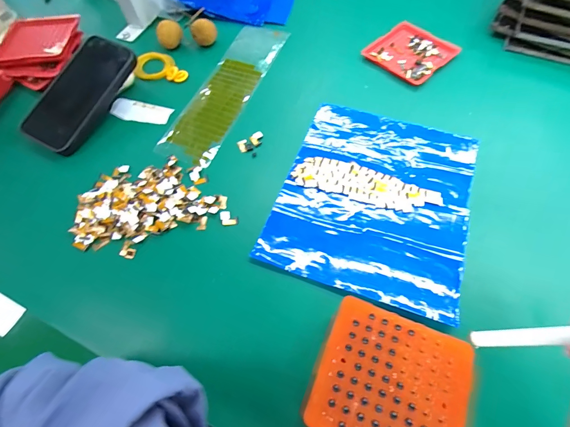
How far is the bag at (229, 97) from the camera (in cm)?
43.3
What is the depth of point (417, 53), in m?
0.44
